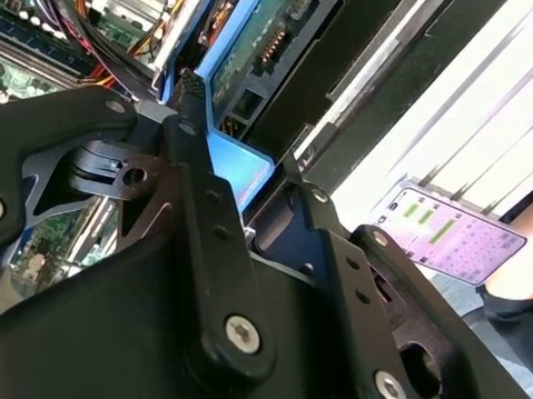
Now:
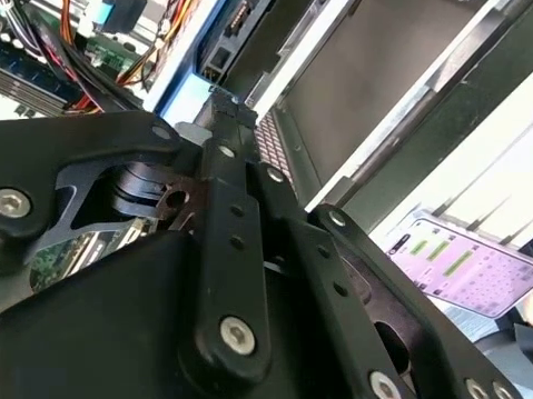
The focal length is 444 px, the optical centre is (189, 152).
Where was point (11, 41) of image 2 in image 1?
[29, 19]
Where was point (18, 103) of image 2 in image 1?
[34, 77]
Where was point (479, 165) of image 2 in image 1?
[460, 136]
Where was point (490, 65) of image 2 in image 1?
[448, 20]
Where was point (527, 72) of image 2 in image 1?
[479, 26]
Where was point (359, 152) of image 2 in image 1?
[341, 100]
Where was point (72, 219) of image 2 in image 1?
on the gripper
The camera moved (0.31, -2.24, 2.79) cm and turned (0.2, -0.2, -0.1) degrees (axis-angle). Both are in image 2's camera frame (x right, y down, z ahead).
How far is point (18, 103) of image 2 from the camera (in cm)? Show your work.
Match in image 1: (34, 77)
Lens distortion: small
Corrected for the turn = (34, 77) rotated by (-0.2, 0.2, 0.1) degrees = (36, 78)
Parallax in y = 78 - 103 = -25 px
Pixels from centre = 78 - 152 = -74 px
Depth = (focal length * move down - pixels from centre * move ahead) / parallax = (444 * (-2.24) - (-74) * 2.79) / (-25) = (-994.56 - (-206.46)) / (-25) = -788.1 / (-25) = 31.5 cm
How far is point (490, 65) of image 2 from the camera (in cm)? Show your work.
Match in image 1: (448, 20)
Lens distortion: small
Corrected for the turn = (448, 20) rotated by (-0.2, 0.2, 0.1) degrees = (450, 22)
Parallax in y = 22 - 65 = -43 px
Pixels from centre = 22 - 152 = -130 px
Depth = (focal length * move down - pixels from centre * move ahead) / parallax = (444 * (-2.24) - (-130) * 2.79) / (-43) = (-994.56 - (-362.7)) / (-43) = -631.86 / (-43) = 14.7 cm
